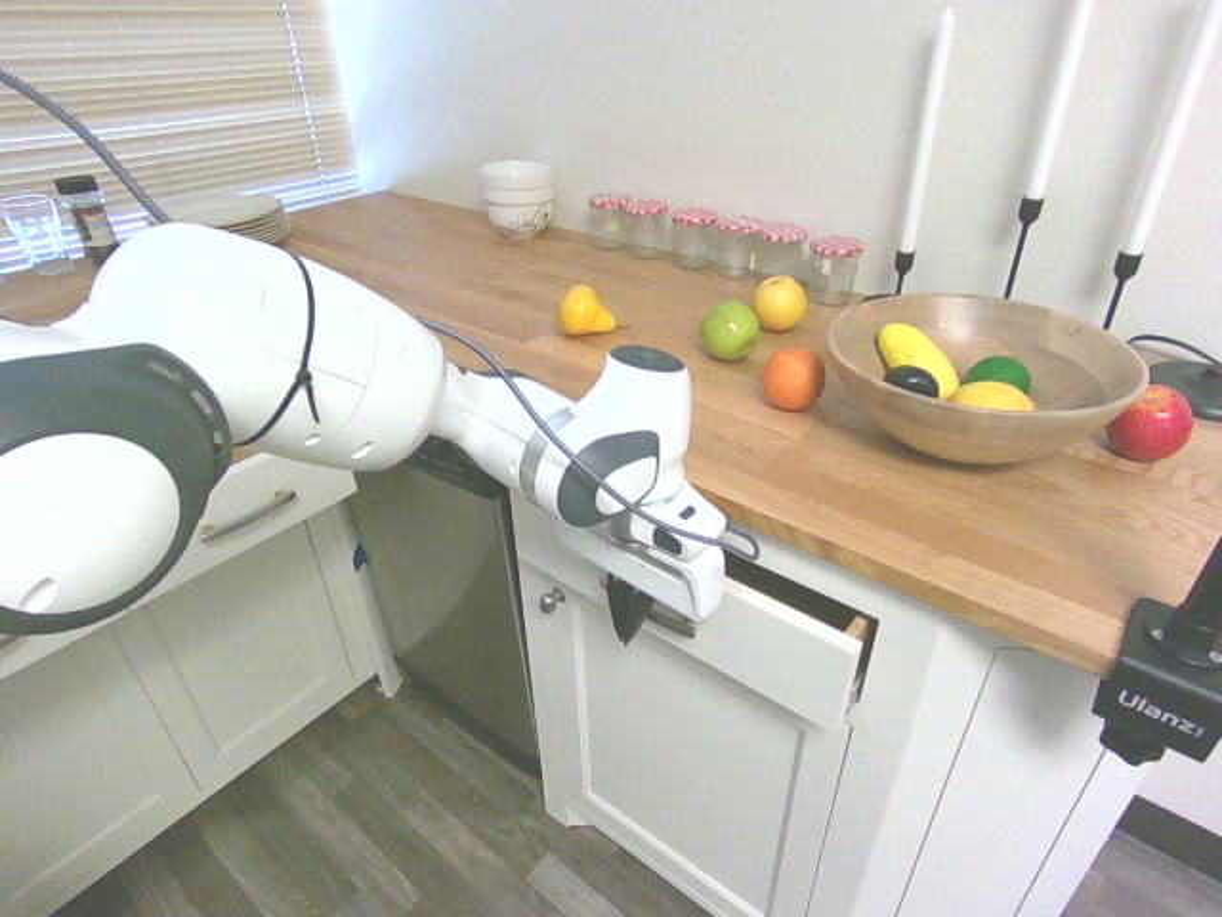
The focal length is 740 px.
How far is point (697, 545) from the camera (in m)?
0.667
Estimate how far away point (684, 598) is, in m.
0.715
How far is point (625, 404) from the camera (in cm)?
60.5
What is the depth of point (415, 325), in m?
0.422
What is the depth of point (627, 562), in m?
0.754
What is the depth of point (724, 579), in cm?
71.0
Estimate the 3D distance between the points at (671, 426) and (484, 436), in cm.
16.2
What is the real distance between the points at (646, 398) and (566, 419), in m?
0.070
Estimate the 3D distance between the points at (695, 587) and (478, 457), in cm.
23.5
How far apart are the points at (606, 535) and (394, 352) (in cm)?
40.4
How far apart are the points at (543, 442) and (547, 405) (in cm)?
4.0
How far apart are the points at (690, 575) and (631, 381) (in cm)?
20.1
